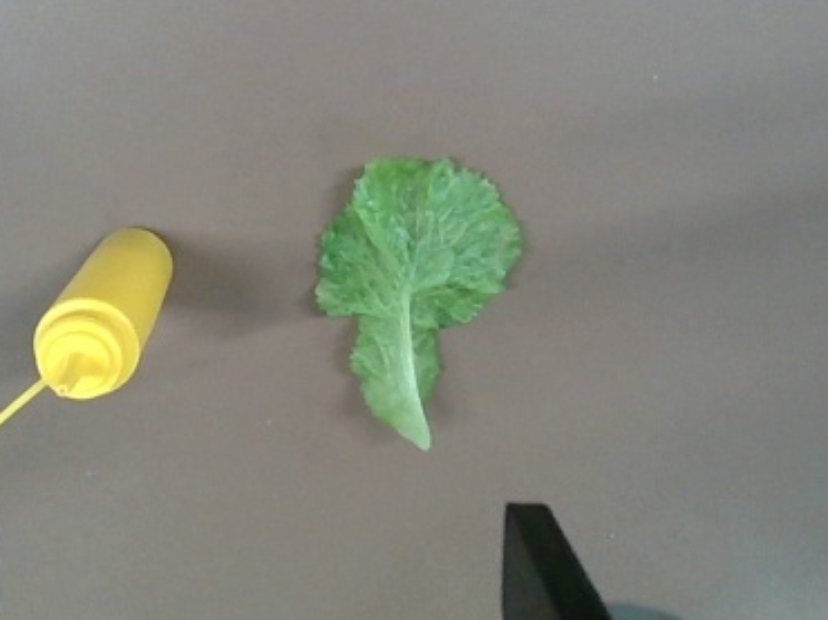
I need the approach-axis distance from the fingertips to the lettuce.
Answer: Roughly 34 centimetres.
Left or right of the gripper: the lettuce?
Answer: Right.
